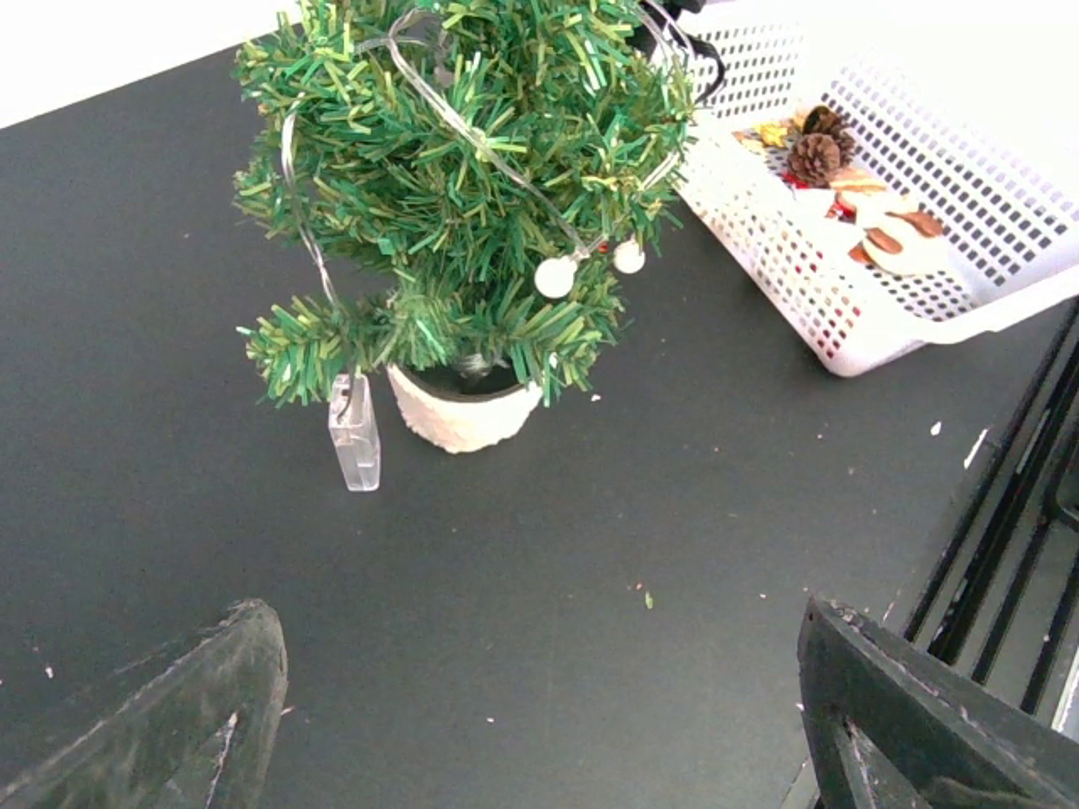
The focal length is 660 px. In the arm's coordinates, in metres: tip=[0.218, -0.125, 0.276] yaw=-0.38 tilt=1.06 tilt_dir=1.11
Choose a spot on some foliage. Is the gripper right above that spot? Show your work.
Foliage: at (398, 198)
Where the gripper would land: (466, 793)
Offset right in the picture ~ -0.047 m
Offset up in the picture ~ 0.175 m
Picture right, in the arm's axes = (cos(yaw), sin(yaw)) = (cos(-0.38), sin(-0.38)) = (0.929, -0.371)
Picture up, in the arm's axes = (-sin(yaw), cos(yaw)) = (0.371, 0.929)
Move = offset right * picture right + offset up * picture up = -0.047 * (0.929, -0.371) + 0.175 * (0.371, 0.929) = (0.021, 0.180) m
Target = tip + move = (0.218, -0.125) + (0.021, 0.180) = (0.239, 0.055) m
Distance to move = sqrt(0.021**2 + 0.180**2) = 0.181 m
Lined up (within 0.02 m)? 0.181 >= 0.02, so no
